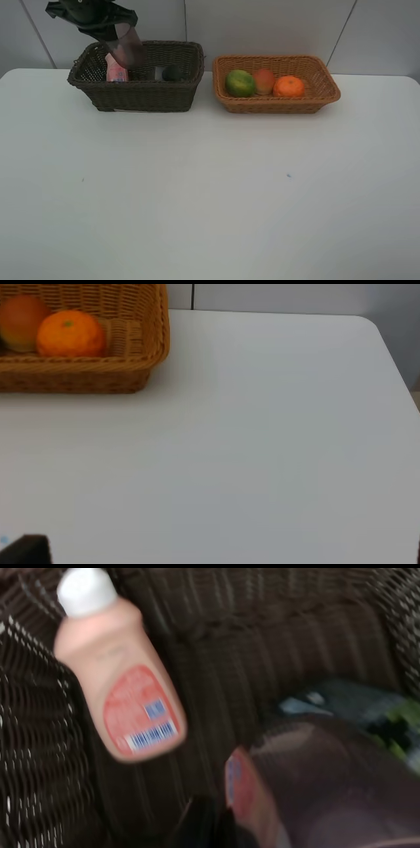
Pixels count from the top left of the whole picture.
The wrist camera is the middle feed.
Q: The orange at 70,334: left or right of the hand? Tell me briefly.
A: Left, judging by the image.
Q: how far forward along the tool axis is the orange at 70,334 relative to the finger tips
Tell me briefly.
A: About 40.5 centimeters along the axis.
